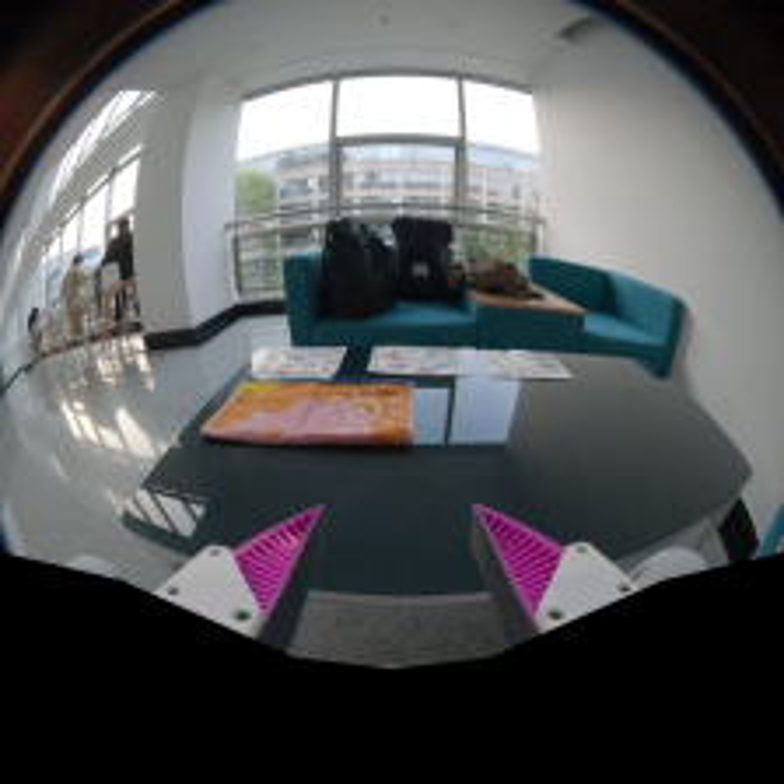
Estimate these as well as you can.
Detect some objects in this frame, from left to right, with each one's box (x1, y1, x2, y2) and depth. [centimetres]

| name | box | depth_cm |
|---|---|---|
| orange folded cloth | [200, 382, 413, 444] | 49.0 |
| printed paper sheet | [252, 346, 346, 378] | 69.6 |
| teal sofa | [284, 252, 476, 346] | 107.2 |
| black backpack | [318, 217, 396, 318] | 100.7 |
| printed paper sheet | [368, 346, 466, 374] | 69.9 |
| black backpack | [392, 217, 455, 301] | 135.3 |
| brown bag | [466, 256, 532, 298] | 107.8 |
| printed paper sheet | [480, 350, 574, 378] | 68.8 |
| teal sofa | [525, 256, 682, 378] | 132.0 |

